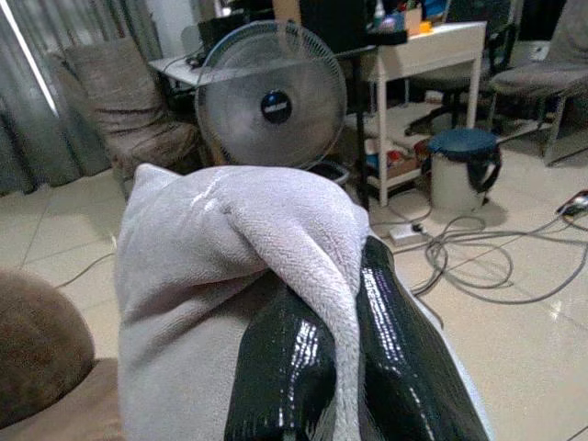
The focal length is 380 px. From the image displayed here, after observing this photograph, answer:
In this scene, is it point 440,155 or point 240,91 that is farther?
point 440,155

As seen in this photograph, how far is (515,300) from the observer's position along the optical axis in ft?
3.62

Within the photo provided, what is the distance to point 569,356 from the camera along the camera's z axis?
0.95 metres

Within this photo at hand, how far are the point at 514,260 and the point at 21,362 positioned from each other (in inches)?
52.05

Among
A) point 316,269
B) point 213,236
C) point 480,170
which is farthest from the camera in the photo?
point 480,170

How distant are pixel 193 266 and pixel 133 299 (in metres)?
0.04

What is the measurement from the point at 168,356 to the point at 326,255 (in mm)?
73

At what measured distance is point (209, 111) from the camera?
1062 mm

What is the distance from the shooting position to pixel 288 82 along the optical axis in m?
1.08

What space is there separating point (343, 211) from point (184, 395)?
71mm

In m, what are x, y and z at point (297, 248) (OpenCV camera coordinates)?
(0.000, 0.005, 0.071)

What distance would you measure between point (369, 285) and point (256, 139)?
106.4cm

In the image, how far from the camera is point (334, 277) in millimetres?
67

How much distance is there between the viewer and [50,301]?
24.24 inches

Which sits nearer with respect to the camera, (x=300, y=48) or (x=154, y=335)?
(x=154, y=335)

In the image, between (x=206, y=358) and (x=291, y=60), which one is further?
(x=291, y=60)

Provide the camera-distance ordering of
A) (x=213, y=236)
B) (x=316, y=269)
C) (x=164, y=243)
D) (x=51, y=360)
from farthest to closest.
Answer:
(x=51, y=360)
(x=164, y=243)
(x=213, y=236)
(x=316, y=269)

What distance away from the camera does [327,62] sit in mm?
1107

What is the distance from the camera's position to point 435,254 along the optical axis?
1.32 m

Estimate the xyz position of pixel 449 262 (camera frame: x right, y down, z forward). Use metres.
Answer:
(0.516, 0.142, 1.278)

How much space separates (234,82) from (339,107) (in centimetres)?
32.0

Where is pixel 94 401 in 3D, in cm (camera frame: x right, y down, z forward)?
(-32.7, 29.1, 60.2)

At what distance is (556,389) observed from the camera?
891mm
